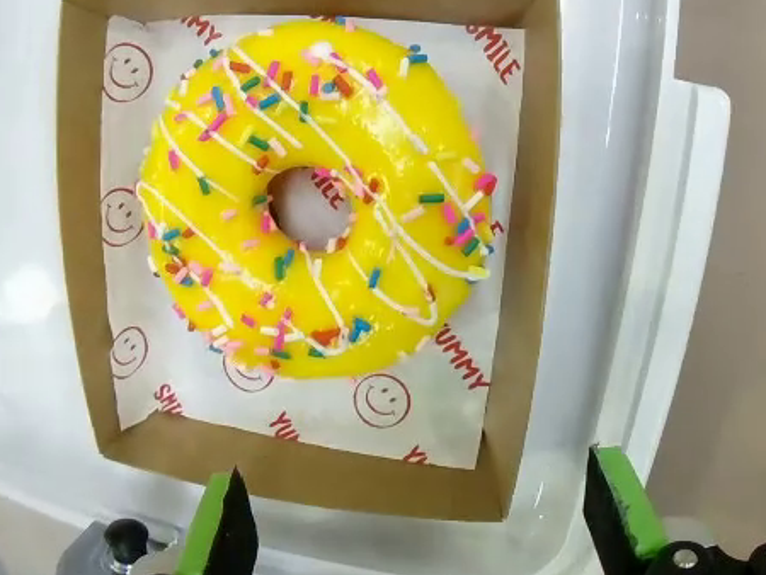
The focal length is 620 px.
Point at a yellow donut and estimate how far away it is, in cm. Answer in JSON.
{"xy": [329, 97], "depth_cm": 13.1}
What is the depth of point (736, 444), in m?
0.182
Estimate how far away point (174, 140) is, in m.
0.142
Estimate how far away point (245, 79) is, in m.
0.135
